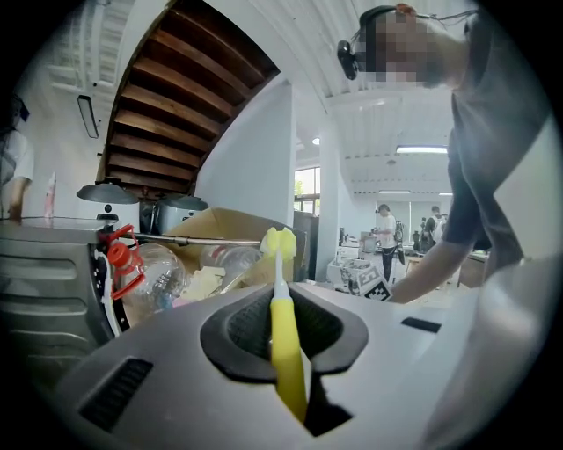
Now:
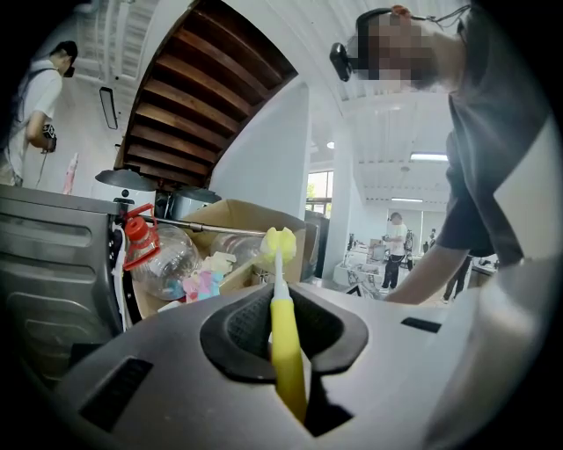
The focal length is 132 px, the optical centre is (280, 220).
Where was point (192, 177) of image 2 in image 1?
[176, 182]
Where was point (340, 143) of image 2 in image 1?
[326, 139]
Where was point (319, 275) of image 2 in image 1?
[312, 277]
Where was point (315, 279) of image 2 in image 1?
[309, 281]
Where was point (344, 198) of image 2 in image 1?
[332, 193]
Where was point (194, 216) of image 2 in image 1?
[180, 229]
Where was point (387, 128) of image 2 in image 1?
[372, 123]
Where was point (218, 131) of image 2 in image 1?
[200, 134]
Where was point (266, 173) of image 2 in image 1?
[252, 175]
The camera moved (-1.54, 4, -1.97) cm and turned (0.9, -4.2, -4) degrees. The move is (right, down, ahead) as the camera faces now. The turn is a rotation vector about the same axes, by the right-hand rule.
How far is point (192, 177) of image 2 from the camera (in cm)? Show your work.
Match in image 1: (176, 182)
Lens distortion: too large to triangulate
Estimated depth ≈ 179.6 cm
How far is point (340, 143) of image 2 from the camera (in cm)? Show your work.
Match in image 1: (326, 139)
Lens distortion: too large to triangulate
Estimated depth ≈ 166.1 cm
